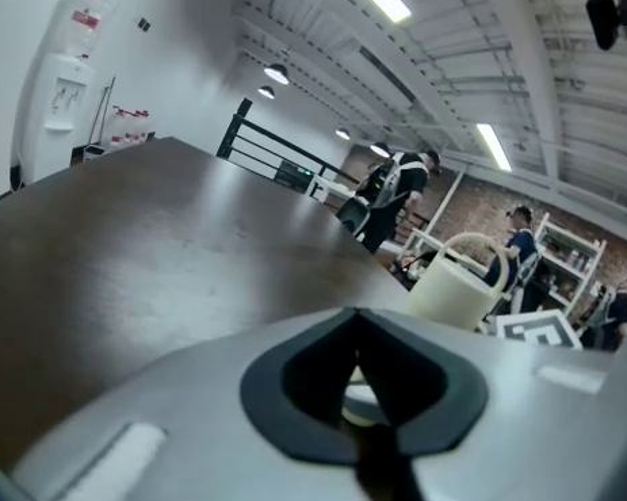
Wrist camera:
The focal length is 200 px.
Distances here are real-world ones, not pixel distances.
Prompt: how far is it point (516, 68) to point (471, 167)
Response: 2.57 m

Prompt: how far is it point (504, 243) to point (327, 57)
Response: 4.63 m

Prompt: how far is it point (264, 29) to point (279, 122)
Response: 2.08 m

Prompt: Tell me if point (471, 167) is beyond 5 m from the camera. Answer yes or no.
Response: no

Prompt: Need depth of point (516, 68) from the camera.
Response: 0.85 m

